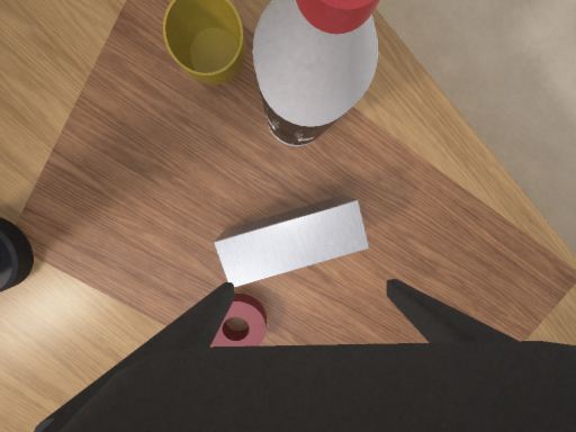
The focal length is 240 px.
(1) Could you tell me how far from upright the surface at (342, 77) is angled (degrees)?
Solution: About 27 degrees.
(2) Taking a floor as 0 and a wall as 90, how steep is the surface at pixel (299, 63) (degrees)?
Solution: About 63 degrees.
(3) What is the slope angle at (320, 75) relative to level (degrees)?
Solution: About 63 degrees.
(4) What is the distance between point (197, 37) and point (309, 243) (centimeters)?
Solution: About 23.5 centimetres.
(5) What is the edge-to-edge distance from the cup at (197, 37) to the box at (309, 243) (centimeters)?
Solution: About 14.3 centimetres.
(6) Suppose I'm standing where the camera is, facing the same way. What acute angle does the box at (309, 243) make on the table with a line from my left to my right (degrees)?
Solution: About 16 degrees.
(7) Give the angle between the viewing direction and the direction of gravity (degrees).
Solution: About 10 degrees.
